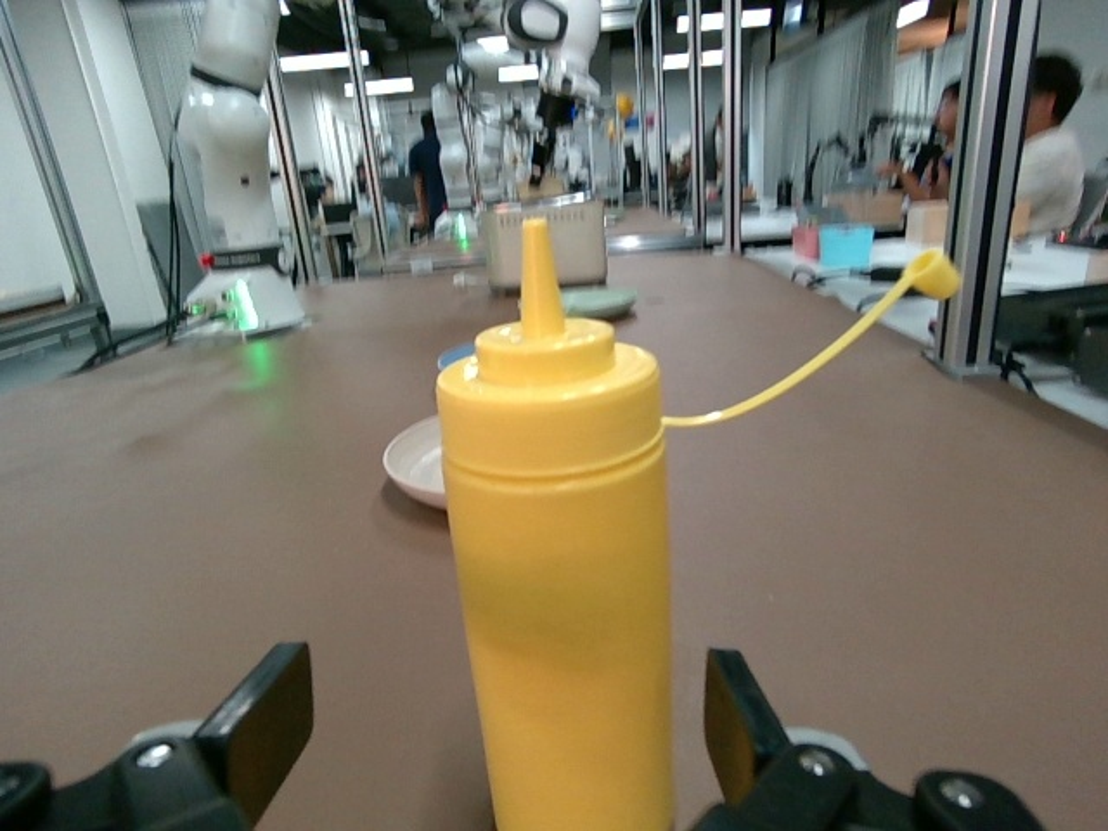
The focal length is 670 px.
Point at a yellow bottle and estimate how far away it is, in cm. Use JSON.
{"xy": [551, 414], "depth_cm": 15.6}
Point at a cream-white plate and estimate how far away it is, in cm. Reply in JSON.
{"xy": [412, 454], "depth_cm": 53.6}
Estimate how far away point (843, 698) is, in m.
0.28
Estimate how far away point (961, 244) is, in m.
0.64
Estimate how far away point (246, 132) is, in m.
1.08
